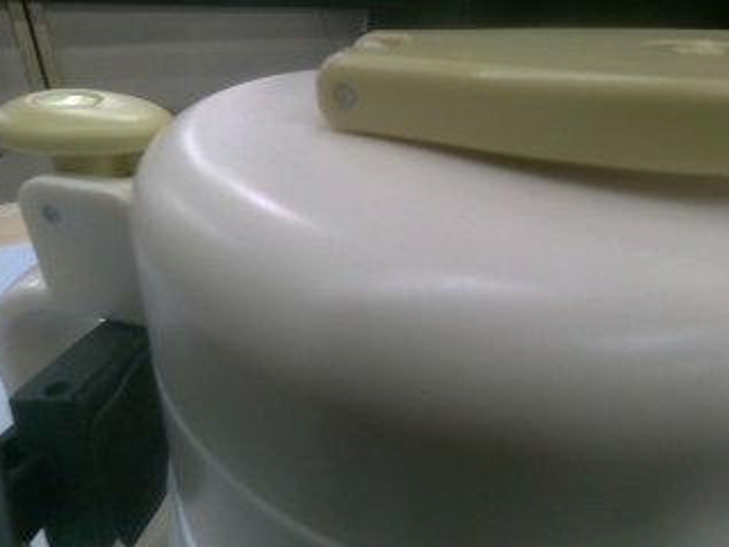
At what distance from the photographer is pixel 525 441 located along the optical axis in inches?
1.63

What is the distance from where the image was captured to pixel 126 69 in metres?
1.211

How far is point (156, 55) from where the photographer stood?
48.53 inches

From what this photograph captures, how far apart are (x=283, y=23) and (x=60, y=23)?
53.0cm

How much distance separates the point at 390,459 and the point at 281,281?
0.75 inches

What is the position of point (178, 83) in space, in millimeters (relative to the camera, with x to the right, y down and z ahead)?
(-482, -495, 1283)

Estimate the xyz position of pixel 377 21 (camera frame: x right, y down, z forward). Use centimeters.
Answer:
(3.4, -68.5, 133.4)

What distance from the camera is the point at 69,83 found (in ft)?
3.790

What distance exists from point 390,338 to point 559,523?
23mm

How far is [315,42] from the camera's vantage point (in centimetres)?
139.7

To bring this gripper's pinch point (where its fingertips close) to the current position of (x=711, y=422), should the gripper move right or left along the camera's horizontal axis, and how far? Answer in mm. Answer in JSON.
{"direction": "right", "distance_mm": 17}

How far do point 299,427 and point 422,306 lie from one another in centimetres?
1.7

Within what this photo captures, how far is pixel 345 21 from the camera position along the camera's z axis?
1.407 metres

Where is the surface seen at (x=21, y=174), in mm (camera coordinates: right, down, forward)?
(-792, -229, 1145)

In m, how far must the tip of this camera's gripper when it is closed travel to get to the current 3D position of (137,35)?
1.351

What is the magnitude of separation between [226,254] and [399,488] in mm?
28

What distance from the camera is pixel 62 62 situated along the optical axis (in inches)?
44.53

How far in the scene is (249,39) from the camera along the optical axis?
4.322 feet

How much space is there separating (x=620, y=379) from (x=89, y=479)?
59 millimetres

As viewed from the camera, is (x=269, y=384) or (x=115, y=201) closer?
(x=269, y=384)

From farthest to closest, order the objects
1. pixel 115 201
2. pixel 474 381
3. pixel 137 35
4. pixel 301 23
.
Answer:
pixel 301 23 > pixel 137 35 > pixel 115 201 > pixel 474 381

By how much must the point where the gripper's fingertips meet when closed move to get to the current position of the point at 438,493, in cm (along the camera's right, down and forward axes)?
(-0.6, 1.4, -6.7)

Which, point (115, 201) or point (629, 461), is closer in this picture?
point (629, 461)

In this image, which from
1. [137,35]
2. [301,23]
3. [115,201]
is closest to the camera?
[115,201]

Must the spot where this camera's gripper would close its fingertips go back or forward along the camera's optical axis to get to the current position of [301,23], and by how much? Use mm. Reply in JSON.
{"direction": "forward", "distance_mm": 1245}

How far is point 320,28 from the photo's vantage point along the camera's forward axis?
138.7cm

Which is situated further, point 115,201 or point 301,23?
point 301,23
